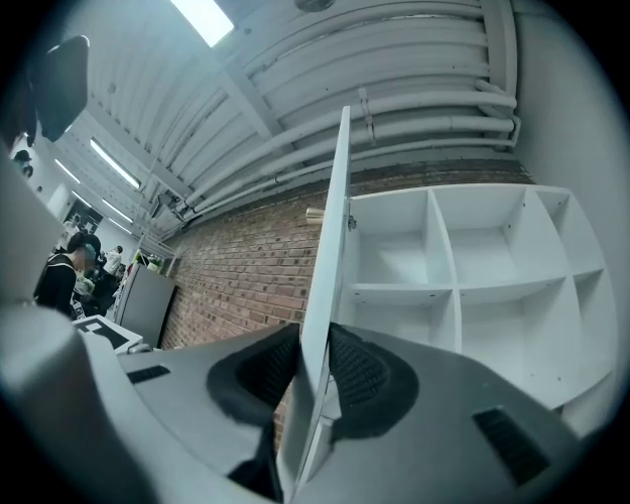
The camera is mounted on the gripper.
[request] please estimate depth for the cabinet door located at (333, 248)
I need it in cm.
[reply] ~11.5 cm
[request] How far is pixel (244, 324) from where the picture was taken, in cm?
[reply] ~81.7 cm
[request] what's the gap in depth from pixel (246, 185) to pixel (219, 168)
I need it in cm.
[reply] ~25.7 cm
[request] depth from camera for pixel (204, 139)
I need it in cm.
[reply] ~120.1 cm
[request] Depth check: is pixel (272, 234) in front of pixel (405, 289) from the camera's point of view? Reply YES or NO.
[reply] NO
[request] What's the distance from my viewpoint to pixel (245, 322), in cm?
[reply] ~82.1 cm
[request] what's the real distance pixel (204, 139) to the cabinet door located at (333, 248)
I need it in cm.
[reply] ~202.9 cm
